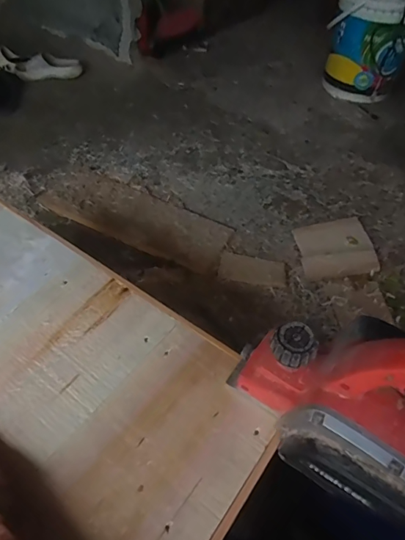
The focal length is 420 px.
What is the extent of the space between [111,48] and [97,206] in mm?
909

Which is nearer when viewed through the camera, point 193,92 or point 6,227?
point 6,227

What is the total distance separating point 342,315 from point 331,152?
0.626 meters

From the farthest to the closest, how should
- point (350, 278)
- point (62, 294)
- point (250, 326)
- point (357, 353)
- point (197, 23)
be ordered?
1. point (197, 23)
2. point (350, 278)
3. point (250, 326)
4. point (62, 294)
5. point (357, 353)

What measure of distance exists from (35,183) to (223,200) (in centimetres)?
53.2

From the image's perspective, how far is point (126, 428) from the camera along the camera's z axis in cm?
40.3

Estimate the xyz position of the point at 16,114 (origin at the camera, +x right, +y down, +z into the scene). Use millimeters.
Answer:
(-618, -516, 1381)

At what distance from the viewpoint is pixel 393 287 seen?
3.231 feet

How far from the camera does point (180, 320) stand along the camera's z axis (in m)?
0.491

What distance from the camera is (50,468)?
0.375 m

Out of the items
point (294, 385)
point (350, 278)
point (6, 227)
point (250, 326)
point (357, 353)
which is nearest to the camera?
point (357, 353)

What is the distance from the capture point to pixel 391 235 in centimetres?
110.5

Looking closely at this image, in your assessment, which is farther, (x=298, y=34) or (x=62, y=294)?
(x=298, y=34)

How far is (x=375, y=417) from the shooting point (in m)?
0.337

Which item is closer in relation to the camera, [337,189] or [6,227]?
[6,227]

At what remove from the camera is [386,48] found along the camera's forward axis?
1.365 meters

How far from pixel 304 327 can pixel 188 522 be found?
0.643 feet

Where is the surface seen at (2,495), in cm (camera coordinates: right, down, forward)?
(-16.0, 18.0, 33.2)

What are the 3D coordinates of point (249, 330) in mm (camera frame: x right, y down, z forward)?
(101, 129, 883)

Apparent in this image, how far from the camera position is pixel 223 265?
38.69 inches

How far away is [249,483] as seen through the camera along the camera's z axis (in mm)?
381

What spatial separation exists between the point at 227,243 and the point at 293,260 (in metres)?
0.167

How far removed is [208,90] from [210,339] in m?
1.292
